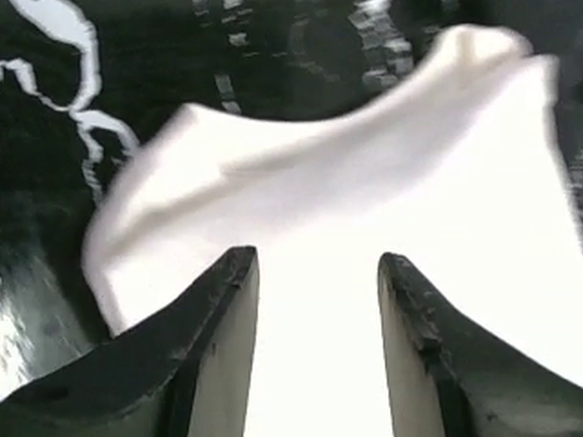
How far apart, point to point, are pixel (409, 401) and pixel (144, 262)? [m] about 0.139 m
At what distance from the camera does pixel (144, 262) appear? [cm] about 22.1 cm
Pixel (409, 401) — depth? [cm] about 9.6 cm
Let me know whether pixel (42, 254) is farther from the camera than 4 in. yes
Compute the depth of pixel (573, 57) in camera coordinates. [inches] about 15.1 in
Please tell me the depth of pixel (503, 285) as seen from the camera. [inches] about 12.3 in
